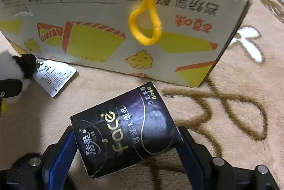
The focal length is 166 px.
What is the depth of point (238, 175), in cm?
6.2
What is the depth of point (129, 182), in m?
0.125
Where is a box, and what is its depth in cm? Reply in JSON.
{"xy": [100, 14], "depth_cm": 10.5}
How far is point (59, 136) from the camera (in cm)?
14.6
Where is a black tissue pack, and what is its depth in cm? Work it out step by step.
Position in the image: (127, 135)
Opposite edges: (110, 99), (138, 163)
Apparent span = √((138 − 110)² + (163 − 99)²) = 70 px
Real span ≈ 4.4 cm
Depth = focal length × real span / apparent span = 166 × 4.4 / 70 = 10.4 cm
